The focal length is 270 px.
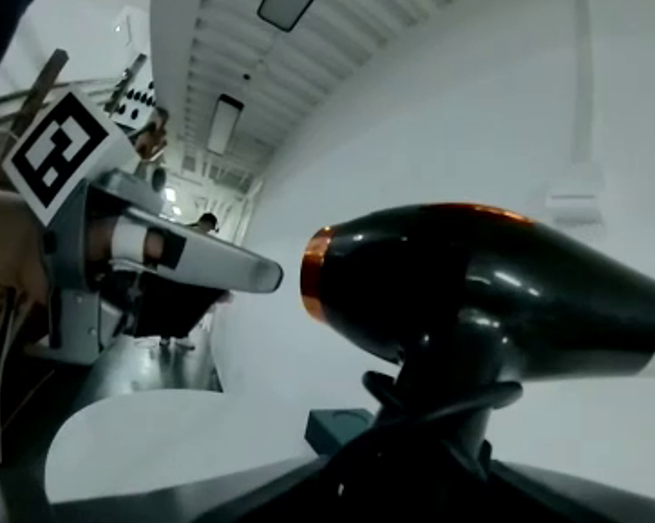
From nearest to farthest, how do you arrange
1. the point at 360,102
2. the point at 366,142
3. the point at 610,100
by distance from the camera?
the point at 610,100
the point at 366,142
the point at 360,102

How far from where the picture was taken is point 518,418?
28.9cm

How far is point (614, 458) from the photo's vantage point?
6.00 inches

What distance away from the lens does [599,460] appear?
0.167 meters

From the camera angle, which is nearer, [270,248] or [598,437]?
[598,437]

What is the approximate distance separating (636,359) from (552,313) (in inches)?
2.08

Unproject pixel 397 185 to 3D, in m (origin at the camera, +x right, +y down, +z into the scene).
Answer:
(0.199, -0.233, 0.810)

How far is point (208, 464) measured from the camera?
14.74 inches

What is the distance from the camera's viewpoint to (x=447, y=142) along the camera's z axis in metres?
0.674

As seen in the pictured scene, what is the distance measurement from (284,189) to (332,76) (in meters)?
0.898

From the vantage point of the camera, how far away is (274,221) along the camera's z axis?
2040mm

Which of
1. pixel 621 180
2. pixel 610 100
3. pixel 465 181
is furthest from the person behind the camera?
pixel 465 181

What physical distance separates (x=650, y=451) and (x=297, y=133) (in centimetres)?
287.3

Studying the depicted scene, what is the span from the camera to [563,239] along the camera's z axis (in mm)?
92

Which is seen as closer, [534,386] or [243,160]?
[534,386]

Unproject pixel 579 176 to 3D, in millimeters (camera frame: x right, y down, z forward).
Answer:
(357, -152, 298)

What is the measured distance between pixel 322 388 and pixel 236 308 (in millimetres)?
1763

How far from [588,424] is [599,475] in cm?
7.2

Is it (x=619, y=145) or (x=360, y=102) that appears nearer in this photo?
(x=619, y=145)

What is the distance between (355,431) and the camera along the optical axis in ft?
1.548

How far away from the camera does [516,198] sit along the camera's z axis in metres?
0.435

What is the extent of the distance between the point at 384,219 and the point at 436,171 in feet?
2.085

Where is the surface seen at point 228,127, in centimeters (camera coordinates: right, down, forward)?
(-88.9, -117.4, 243.2)
